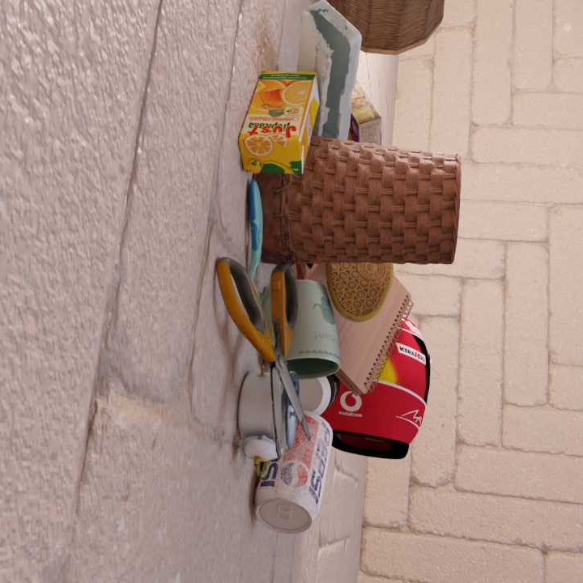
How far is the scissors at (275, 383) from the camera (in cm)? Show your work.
Edges: (237, 261), (265, 459)
Actual span across the view ≈ 19.7 cm
Span in the image = √((265 - 237)² + (459 - 261)²) = 200 px
Focal length ≈ 740 px
Depth = focal length × actual span / span in the image = 740 × 19.7 / 200 = 72.9 cm
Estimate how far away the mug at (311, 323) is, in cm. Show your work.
Edges: (305, 279), (312, 379)
Actual span across the view ≈ 11.8 cm
Span in the image = √((312 - 305)² + (379 - 279)²) = 100 px
Depth = focal length × actual span / span in the image = 740 × 11.8 / 100 = 87.3 cm
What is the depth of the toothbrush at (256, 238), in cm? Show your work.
Edges: (255, 179), (254, 286)
Actual span across the view ≈ 10.9 cm
Span in the image = √((255 - 254)² + (286 - 179)²) = 107 px
Depth = focal length × actual span / span in the image = 740 × 10.9 / 107 = 75.4 cm
